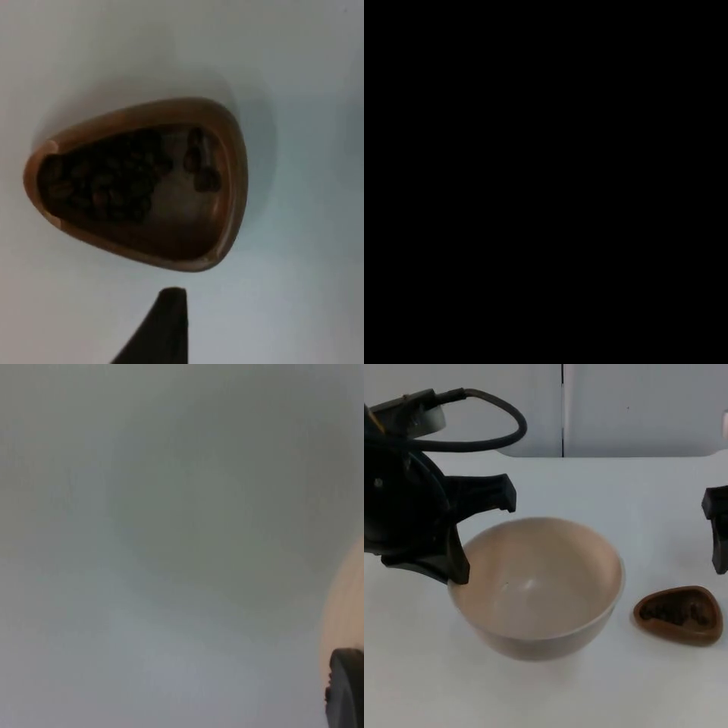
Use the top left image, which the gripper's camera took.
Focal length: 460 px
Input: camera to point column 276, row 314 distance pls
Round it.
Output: approximately 9 inches
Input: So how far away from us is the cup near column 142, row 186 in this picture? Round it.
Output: approximately 8 inches
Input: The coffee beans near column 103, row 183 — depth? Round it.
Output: approximately 8 inches
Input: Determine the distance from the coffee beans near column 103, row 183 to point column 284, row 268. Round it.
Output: approximately 4 inches
